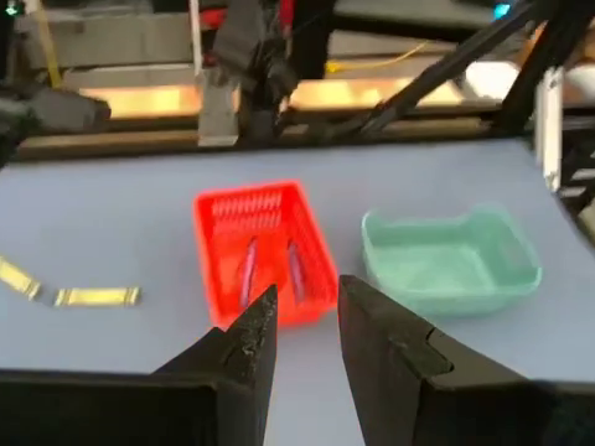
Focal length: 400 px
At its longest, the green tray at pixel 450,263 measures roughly six inches.
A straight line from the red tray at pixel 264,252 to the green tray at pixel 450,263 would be eight inches long.
